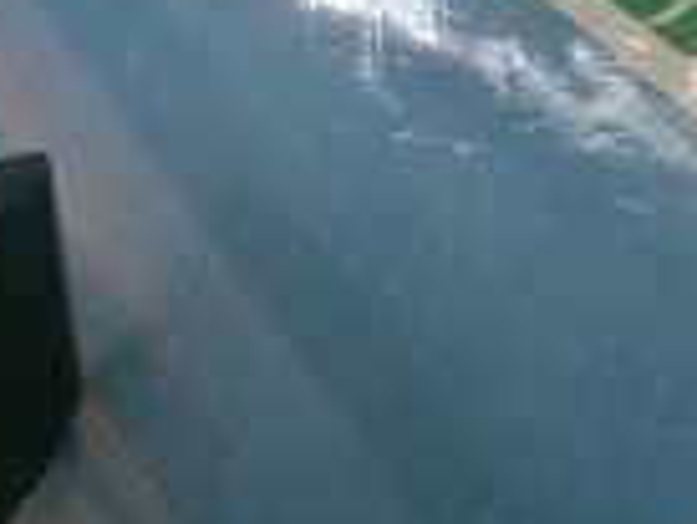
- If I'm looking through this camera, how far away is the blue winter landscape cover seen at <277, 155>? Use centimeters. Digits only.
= 11.0
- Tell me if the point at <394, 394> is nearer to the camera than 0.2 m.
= Yep
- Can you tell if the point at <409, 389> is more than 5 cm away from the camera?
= Yep
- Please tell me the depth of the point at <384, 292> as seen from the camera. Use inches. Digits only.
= 4.0
